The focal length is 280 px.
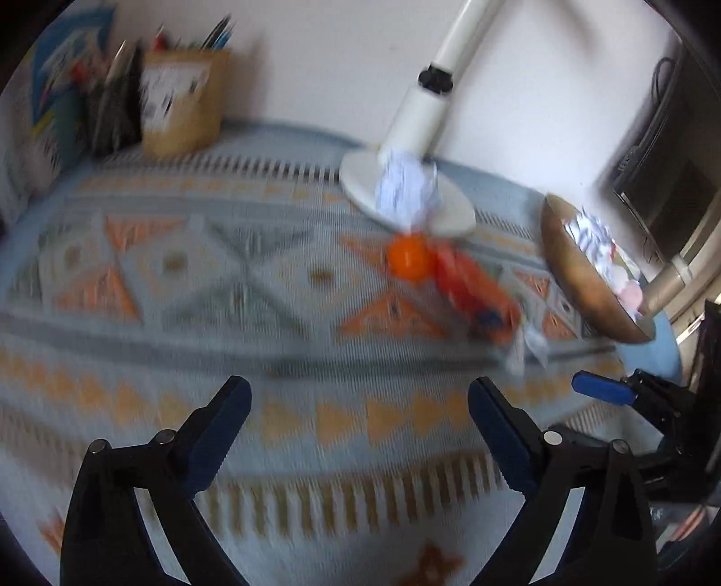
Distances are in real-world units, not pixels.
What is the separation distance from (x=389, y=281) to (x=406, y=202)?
0.217 feet

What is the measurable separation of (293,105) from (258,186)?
0.139 metres

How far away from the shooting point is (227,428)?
8.0 centimetres

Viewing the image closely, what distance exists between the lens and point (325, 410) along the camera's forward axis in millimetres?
134

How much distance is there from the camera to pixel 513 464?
6.3 cm

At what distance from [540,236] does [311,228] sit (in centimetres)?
38.1

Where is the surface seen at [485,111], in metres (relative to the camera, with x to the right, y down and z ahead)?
(0.172, -0.256, 0.280)

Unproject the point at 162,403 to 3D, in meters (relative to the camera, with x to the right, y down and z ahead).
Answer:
(-0.097, 0.051, 0.106)

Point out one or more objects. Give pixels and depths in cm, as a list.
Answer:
- orange ball [408,264]: 19.7 cm
- paper wad [406,192]: 20.3 cm
- brown bowl [581,284]: 23.6 cm
- patterned mat [189,316]: 13.9 cm
- pen cup [180,102]: 16.5 cm

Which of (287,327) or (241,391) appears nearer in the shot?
(241,391)

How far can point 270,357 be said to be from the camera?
142 mm

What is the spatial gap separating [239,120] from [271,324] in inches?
11.17

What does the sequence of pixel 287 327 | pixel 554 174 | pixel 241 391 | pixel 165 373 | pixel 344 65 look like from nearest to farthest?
pixel 241 391 → pixel 165 373 → pixel 287 327 → pixel 344 65 → pixel 554 174

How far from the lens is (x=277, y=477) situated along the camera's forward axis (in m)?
0.106

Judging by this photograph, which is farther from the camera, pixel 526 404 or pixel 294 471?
pixel 526 404

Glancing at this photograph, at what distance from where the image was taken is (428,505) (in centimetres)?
11.5

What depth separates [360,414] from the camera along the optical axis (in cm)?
13.8

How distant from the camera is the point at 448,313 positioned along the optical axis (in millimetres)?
203
